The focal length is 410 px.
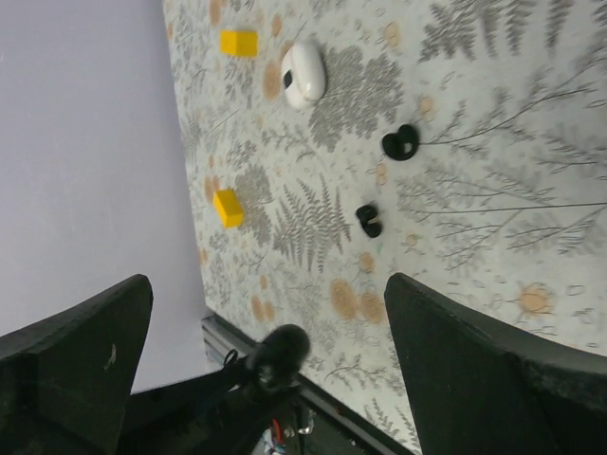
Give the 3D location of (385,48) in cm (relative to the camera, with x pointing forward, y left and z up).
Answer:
(29.3, -5.7, 12.5)

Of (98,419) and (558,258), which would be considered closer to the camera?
(98,419)

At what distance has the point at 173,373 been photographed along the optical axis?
0.826 metres

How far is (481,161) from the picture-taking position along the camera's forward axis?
24.6 centimetres

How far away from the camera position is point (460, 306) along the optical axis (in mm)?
110

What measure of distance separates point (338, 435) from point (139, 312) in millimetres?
372

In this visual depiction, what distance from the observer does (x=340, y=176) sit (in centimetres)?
36.2

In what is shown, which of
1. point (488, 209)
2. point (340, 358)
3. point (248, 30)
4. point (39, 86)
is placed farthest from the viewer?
point (39, 86)

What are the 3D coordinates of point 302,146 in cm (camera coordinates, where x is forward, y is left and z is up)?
(40.6, 0.2, 8.0)

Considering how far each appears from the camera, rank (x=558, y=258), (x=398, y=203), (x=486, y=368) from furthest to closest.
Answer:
(x=398, y=203), (x=558, y=258), (x=486, y=368)

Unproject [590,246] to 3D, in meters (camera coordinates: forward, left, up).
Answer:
(0.205, -0.136, -0.009)

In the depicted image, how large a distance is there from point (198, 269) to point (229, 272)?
21.7 centimetres

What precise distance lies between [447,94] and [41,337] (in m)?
0.249

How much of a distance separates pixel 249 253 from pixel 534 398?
1.659ft

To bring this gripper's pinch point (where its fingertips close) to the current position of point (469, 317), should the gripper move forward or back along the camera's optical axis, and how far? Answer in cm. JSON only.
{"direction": "back", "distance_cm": 4.7}

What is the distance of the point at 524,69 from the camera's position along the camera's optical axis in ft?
0.711

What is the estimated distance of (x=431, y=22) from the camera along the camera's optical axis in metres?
0.259

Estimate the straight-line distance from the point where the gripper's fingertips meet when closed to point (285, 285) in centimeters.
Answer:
34.5

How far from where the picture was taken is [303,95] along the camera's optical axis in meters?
0.351

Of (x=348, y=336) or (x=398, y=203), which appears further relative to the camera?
(x=348, y=336)

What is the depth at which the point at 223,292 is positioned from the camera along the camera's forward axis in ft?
2.285

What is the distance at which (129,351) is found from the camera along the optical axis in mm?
121

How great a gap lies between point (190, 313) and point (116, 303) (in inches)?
30.28

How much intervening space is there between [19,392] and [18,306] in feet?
2.508

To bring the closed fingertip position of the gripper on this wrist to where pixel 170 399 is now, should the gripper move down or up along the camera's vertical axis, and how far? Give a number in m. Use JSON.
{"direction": "down", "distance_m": 0.075}

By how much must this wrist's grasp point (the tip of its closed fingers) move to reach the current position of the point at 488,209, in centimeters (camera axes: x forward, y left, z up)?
(9.8, -12.0, 3.1)

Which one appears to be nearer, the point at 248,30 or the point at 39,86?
the point at 248,30
